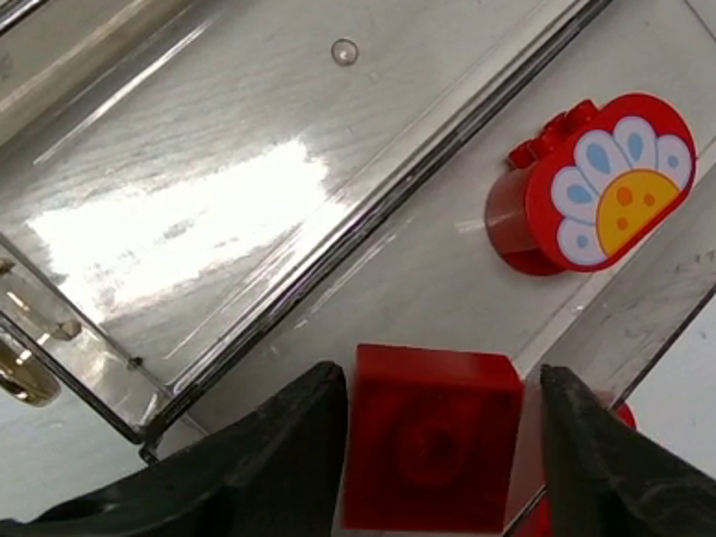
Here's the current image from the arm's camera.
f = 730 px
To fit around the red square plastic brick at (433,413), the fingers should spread 31 mm.
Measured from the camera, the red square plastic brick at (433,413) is 136 mm away.
